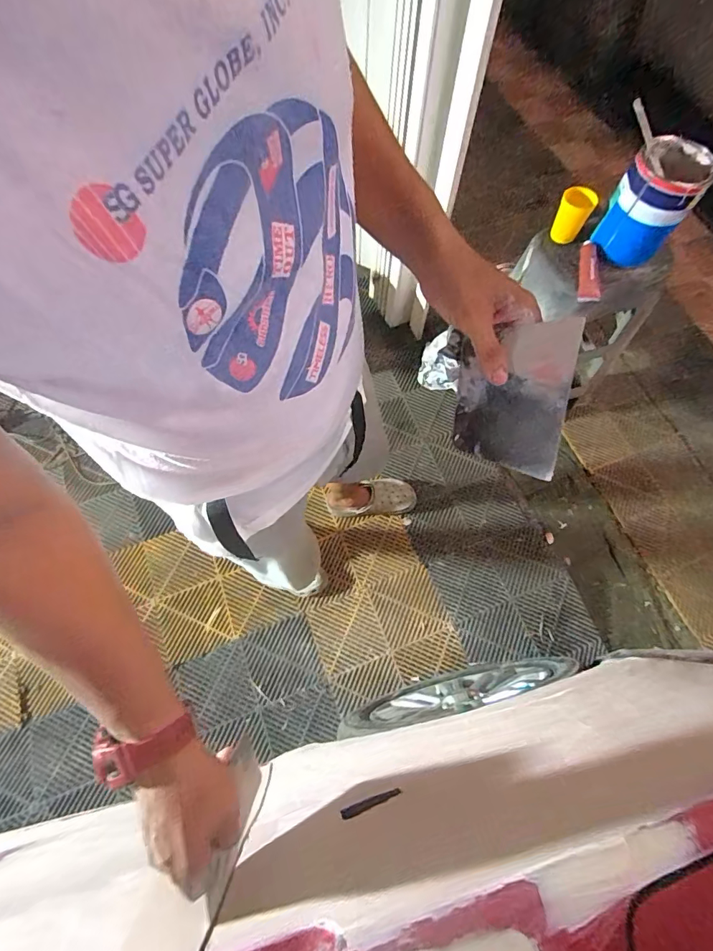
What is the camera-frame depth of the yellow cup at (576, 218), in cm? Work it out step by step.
Opposite edges: (587, 187), (554, 243)
Actual size across the view: about 16.1 cm
Size in the image = sqrt((587 - 554)^2 + (243 - 187)^2) = 65 px
Focal length: about 430 px
Depth = focal length * actual size / size in the image = 430 * 16.1 / 65 = 106.5 cm
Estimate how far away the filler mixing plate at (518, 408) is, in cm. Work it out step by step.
Opposite edges: (572, 316), (538, 480)
Actual size across the view: about 16.0 cm
Size in the image = sqrt((572 - 538)^2 + (480 - 316)^2) = 167 px
Depth = focal length * actual size / size in the image = 430 * 16.0 / 167 = 41.2 cm
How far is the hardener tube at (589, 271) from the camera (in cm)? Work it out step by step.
Opposite edges: (589, 241), (589, 301)
Actual size across the view: about 14.9 cm
Size in the image = 301 - 241 = 60 px
Depth = focal length * actual size / size in the image = 430 * 14.9 / 60 = 106.8 cm
